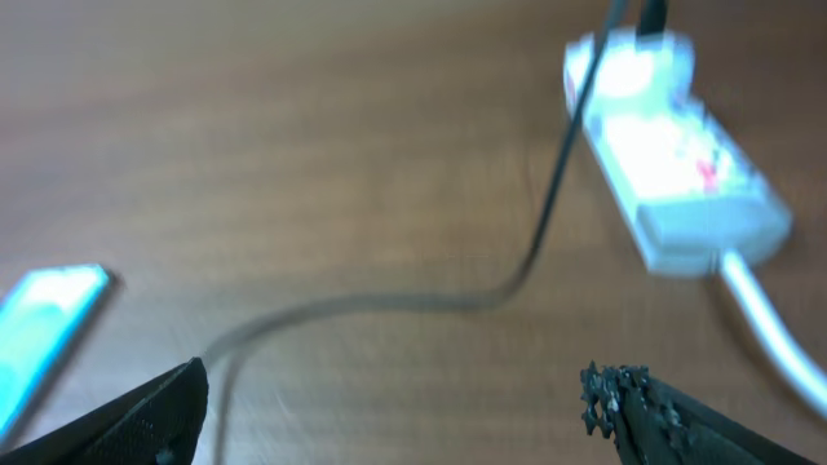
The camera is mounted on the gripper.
The socket near <672, 154> closer than 400 millimetres to the fingertips? True or false?
True
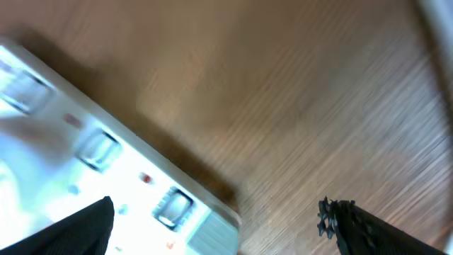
The strip near <92, 152> closer than 200 millimetres to the fingertips? True or false?
True
